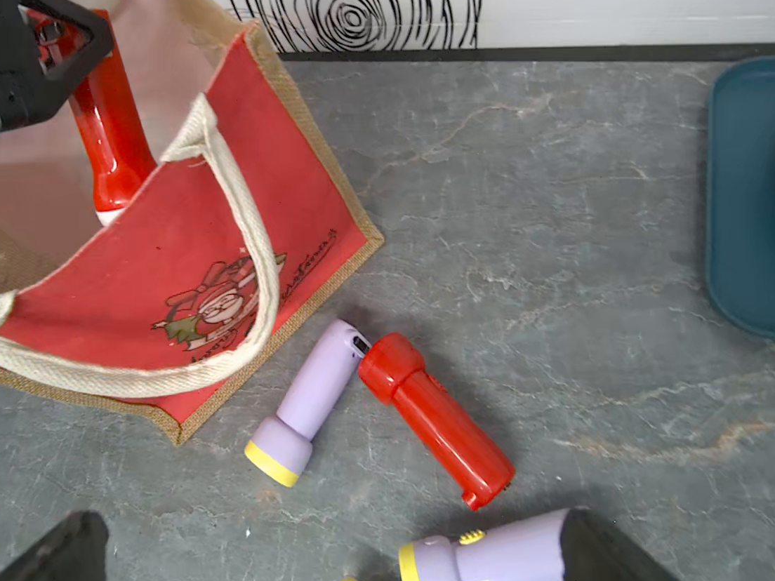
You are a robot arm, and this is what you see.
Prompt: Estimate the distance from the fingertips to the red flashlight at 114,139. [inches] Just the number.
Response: 10.4

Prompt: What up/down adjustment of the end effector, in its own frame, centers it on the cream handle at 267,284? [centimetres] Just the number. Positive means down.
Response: 4.4

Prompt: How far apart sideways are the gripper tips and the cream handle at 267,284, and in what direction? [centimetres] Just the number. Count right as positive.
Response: -4.2

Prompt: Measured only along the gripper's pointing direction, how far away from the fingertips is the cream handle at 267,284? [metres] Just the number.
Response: 0.180

